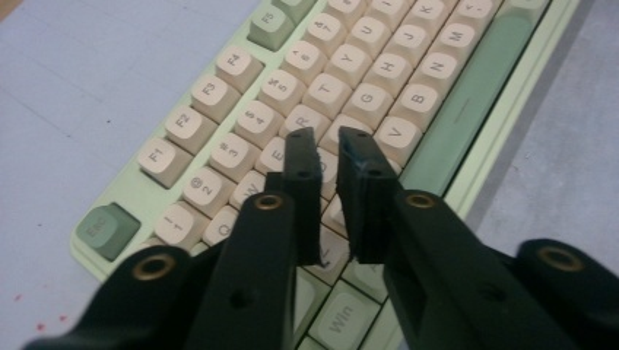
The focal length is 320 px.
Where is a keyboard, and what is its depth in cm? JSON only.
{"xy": [413, 70], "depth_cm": 14.7}
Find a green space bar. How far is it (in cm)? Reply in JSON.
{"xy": [428, 172], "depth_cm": 12.5}
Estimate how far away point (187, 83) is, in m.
0.20
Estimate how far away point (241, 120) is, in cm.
14.0
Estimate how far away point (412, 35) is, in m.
0.15
